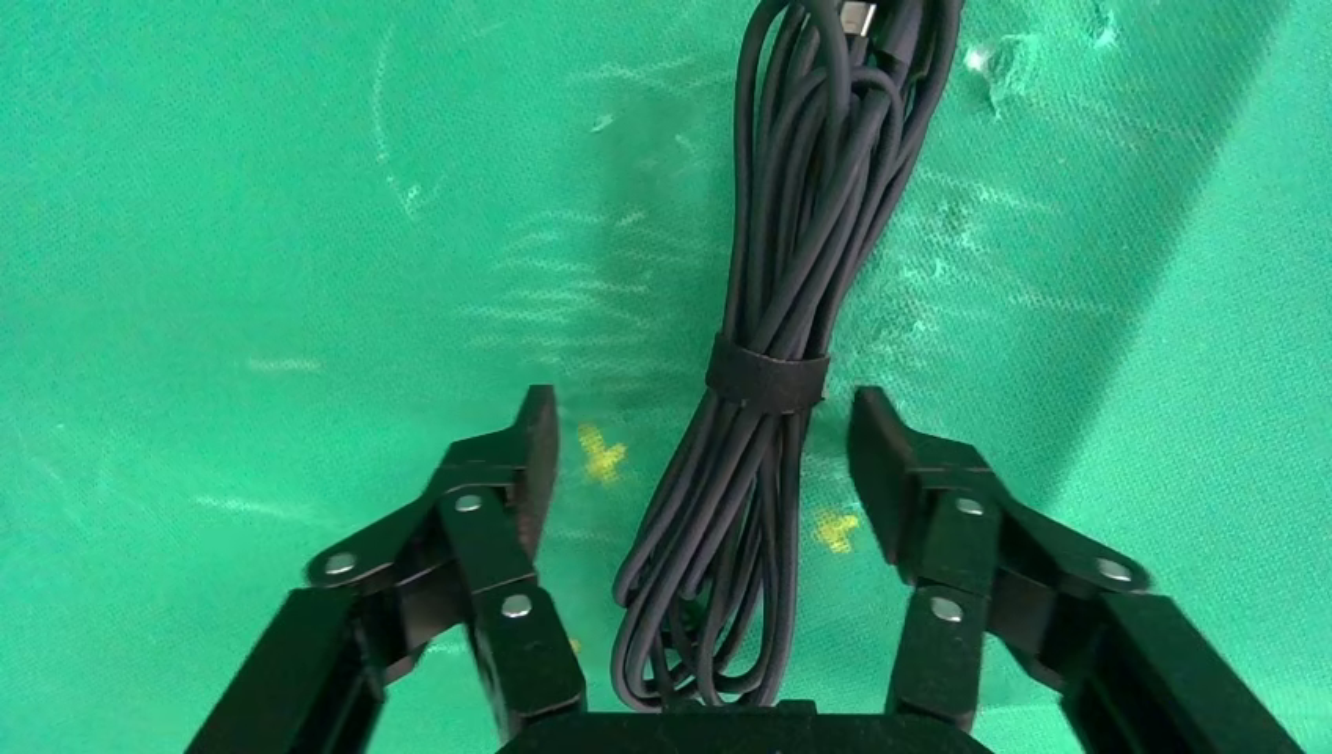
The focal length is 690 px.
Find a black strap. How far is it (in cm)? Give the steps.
Pixel: (765, 384)
Edges: (708, 367), (822, 390)
Apparent size = sqrt((822 - 708)^2 + (390 - 367)^2) = 116 px
Physical size: about 2.6 cm
Distance from the camera = focal length * physical size / apparent size = 690 * 2.6 / 116 = 15.5 cm
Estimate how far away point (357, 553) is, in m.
0.11
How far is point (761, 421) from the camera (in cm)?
15.3
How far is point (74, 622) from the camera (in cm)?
19.5
